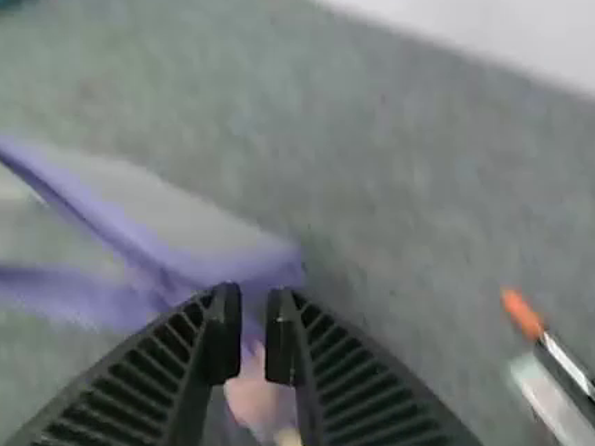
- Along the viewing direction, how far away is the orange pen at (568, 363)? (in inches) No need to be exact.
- 13in
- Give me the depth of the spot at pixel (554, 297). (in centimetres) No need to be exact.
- 36cm
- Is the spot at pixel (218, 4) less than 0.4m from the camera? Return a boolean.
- false
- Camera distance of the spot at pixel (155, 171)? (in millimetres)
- 405mm
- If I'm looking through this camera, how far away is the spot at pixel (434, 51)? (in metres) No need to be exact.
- 0.48m
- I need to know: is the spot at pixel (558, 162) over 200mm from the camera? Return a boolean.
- true
